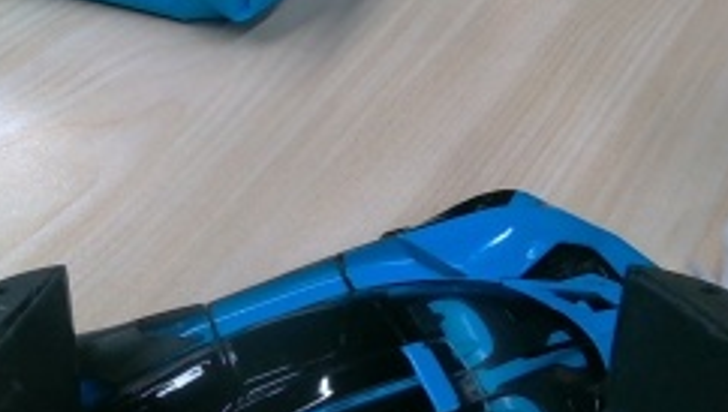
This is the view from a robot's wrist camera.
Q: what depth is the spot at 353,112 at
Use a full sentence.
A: The estimated depth of the spot at 353,112 from the camera is 17.9 cm.
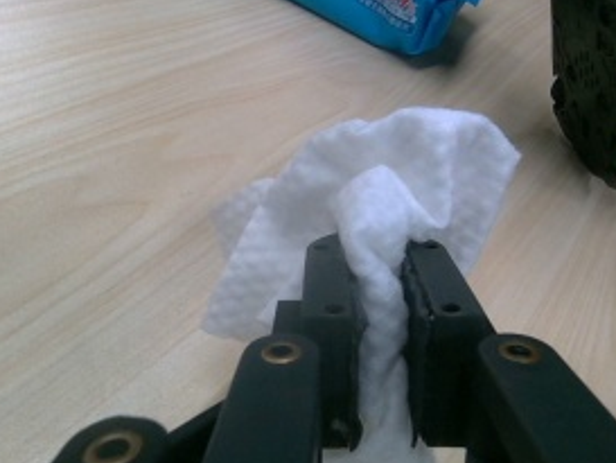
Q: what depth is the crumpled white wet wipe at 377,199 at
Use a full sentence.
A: The estimated depth of the crumpled white wet wipe at 377,199 from the camera is 9.6 cm.
